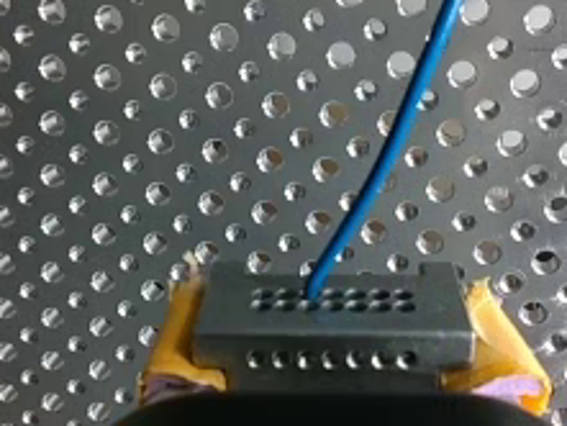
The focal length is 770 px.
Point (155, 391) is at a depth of 119 millimeters.
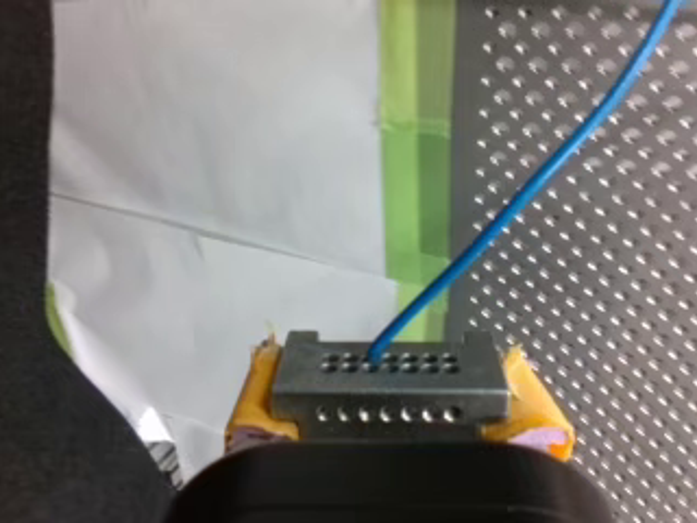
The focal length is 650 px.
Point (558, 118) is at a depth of 407 millimeters.
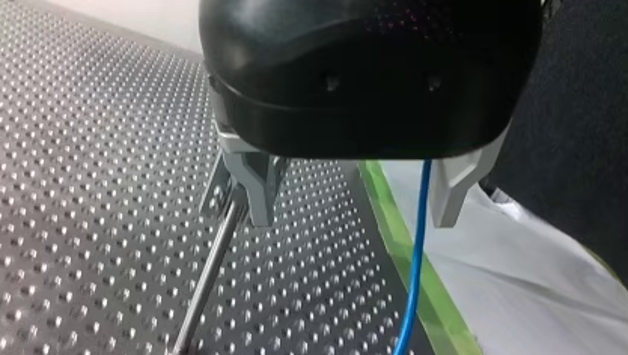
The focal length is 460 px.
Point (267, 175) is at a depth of 157 millimeters.
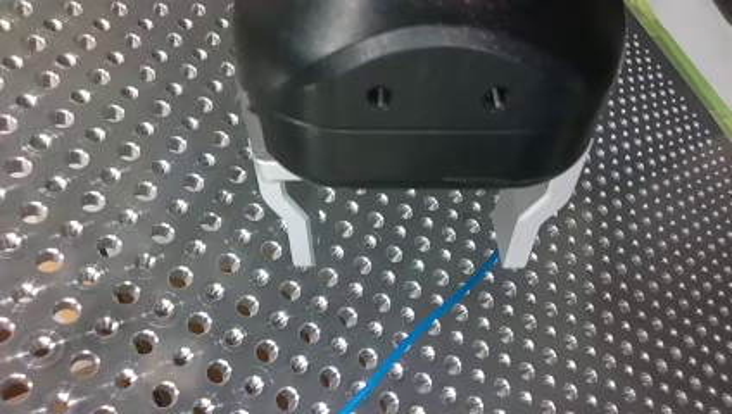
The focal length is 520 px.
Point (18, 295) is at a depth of 179 millimeters.
